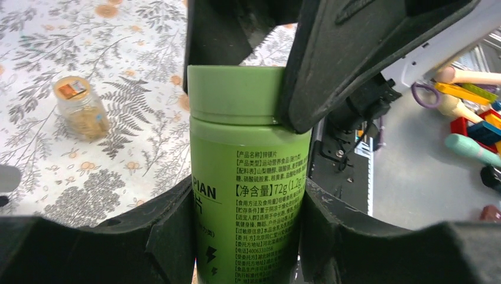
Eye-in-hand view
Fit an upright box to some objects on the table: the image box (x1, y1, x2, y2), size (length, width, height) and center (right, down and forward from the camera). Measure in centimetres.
- clear plastic jar: [53, 76, 110, 141]; [4.7, 4.4, 9.6]; [-22.5, -3.8, 34.7] cm

